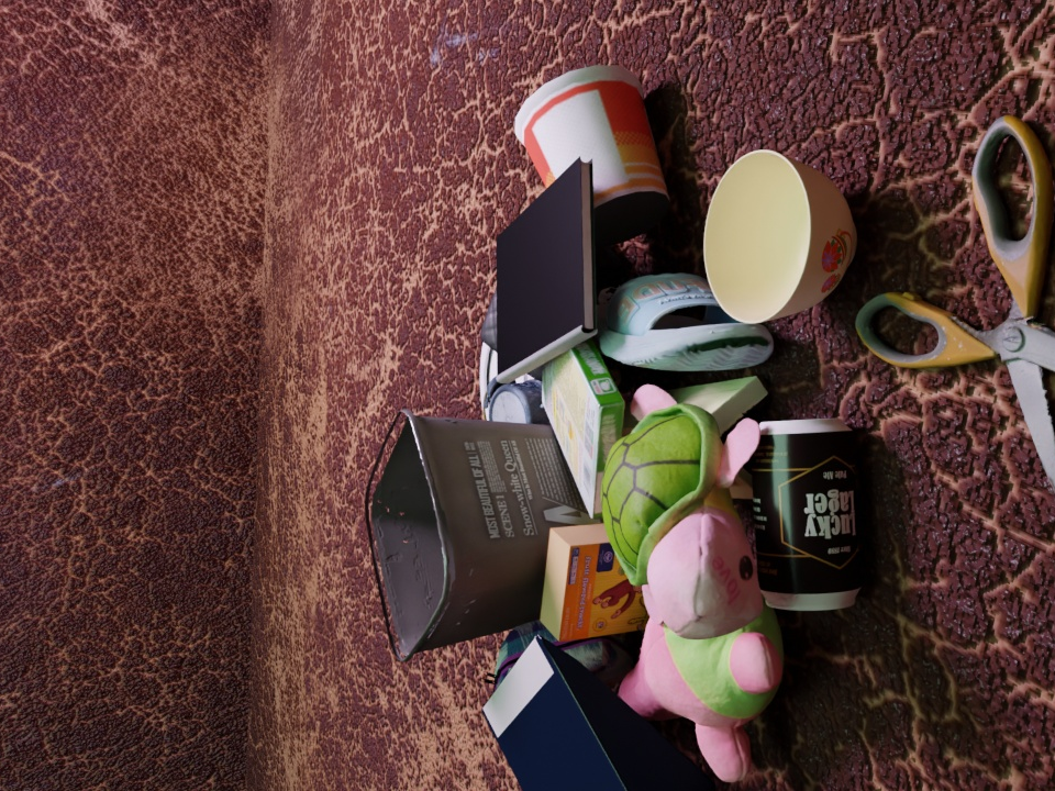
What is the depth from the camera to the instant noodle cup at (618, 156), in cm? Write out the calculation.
Edge pixels: (569, 71), (612, 244)
Real size across the line of sight ≈ 16.4 cm
Apparent size = sqrt((612 - 569)^2 + (244 - 71)^2) = 178 px
Focal length ≈ 1010 px
Distance from the camera = focal length * real size / apparent size = 1010 * 16.4 / 178 = 93.1 cm
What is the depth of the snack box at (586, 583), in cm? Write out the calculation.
Edge pixels: (593, 524), (593, 638)
Real size across the line of sight ≈ 10.1 cm
Apparent size = 638 - 524 = 114 px
Distance from the camera = focal length * real size / apparent size = 1010 * 10.1 / 114 = 89.5 cm
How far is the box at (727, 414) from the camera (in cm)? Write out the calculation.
Edge pixels: (678, 389), (748, 497)
Real size across the line of sight ≈ 11.1 cm
Apparent size = sqrt((748 - 678)^2 + (497 - 389)^2) = 129 px
Distance from the camera = focal length * real size / apparent size = 1010 * 11.1 / 129 = 86.9 cm
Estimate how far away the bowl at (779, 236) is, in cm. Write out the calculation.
Edge pixels: (764, 149), (764, 322)
Real size across the line of sight ≈ 12.2 cm
Apparent size = 322 - 149 = 173 px
Distance from the camera = focal length * real size / apparent size = 1010 * 12.2 / 173 = 71.2 cm
